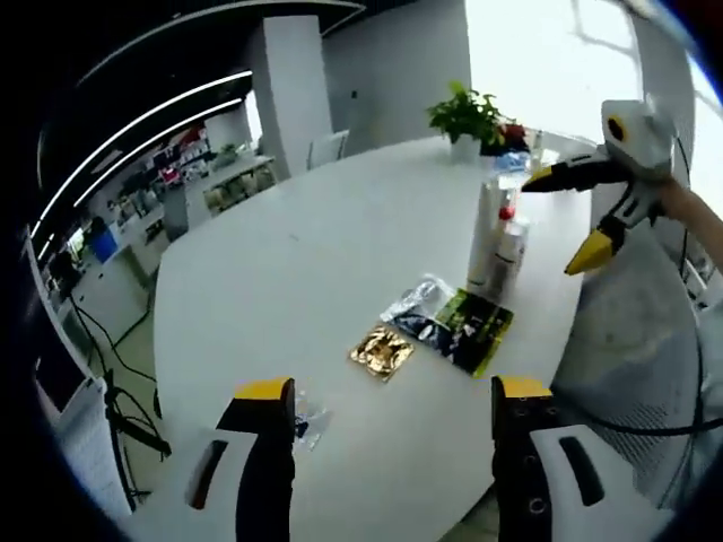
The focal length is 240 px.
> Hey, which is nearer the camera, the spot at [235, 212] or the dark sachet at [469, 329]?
The dark sachet at [469, 329]
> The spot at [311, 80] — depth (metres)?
About 1.91 metres
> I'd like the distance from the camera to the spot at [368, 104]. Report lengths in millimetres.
About 2404 millimetres
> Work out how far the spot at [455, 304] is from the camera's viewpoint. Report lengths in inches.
About 13 inches
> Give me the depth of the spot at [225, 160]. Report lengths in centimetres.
About 308 centimetres
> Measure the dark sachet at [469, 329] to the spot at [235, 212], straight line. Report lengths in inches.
About 37 inches
